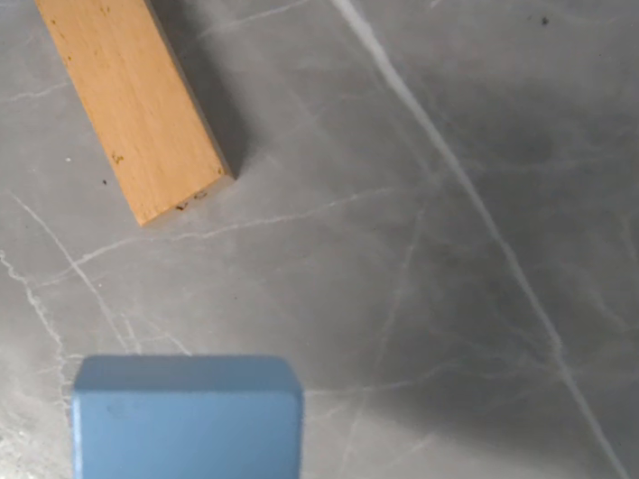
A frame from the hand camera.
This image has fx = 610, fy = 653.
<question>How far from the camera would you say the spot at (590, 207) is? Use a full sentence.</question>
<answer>Judging by eye, the spot at (590, 207) is 6.2 in from the camera.</answer>
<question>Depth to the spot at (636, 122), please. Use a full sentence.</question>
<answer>From where the picture was taken, the spot at (636, 122) is about 6.3 in away.</answer>
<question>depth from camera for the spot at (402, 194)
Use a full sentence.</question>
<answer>From where the picture was taken, the spot at (402, 194) is about 6.2 in away.</answer>
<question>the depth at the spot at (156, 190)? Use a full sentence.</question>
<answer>Judging by eye, the spot at (156, 190) is 5.6 in from the camera.</answer>
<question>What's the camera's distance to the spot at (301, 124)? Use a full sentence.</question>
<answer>The spot at (301, 124) appears at a camera distance of 6.2 in.</answer>
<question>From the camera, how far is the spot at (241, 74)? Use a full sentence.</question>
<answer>The distance between the lens and the spot at (241, 74) is 6.3 in.</answer>
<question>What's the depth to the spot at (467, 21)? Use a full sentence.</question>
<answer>Relative to the camera, the spot at (467, 21) sits at a depth of 6.3 in.</answer>
